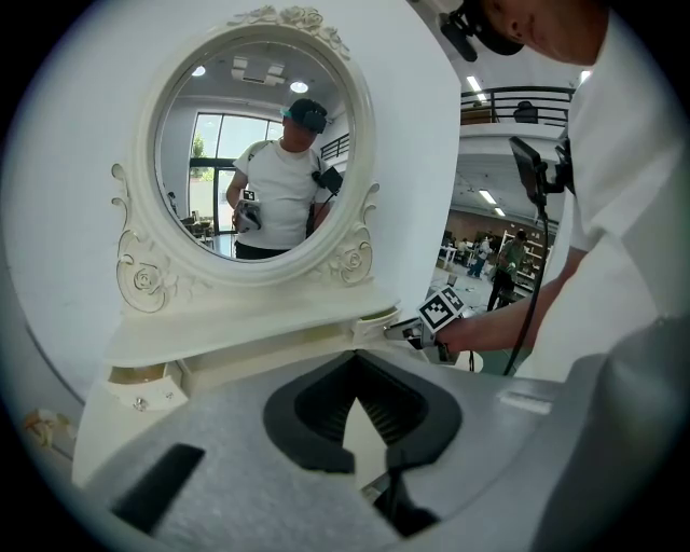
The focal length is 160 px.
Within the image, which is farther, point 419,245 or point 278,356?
point 419,245

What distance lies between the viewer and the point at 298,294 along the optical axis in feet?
1.396

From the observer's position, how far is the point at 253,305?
0.358 meters

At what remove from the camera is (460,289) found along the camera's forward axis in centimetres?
343.9

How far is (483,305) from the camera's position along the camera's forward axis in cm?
282.5

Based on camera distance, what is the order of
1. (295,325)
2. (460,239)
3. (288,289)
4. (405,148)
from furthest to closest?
(460,239) → (405,148) → (288,289) → (295,325)

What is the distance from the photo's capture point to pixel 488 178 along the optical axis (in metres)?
2.688

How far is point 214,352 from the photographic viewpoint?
298 millimetres

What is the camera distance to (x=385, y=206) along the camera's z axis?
19.87 inches

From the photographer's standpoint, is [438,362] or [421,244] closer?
[438,362]

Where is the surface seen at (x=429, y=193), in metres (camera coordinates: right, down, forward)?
(0.357, -0.357, 0.631)

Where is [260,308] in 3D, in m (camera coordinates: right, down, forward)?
(-0.210, 0.083, 0.357)

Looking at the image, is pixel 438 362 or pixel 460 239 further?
pixel 460 239

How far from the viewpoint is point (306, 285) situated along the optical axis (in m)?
0.433

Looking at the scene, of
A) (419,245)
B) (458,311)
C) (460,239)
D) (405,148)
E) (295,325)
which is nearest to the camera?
(458,311)

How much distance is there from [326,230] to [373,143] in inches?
10.65

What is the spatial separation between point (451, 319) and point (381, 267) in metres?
0.350

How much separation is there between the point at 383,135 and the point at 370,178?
0.162 meters

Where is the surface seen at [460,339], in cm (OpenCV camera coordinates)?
(22.7, 13.1, 27.9)

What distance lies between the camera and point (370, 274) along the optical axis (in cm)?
55.7

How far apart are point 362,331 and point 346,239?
0.843 feet

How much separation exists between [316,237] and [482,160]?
3522 mm

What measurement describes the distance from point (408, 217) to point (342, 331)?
483 millimetres
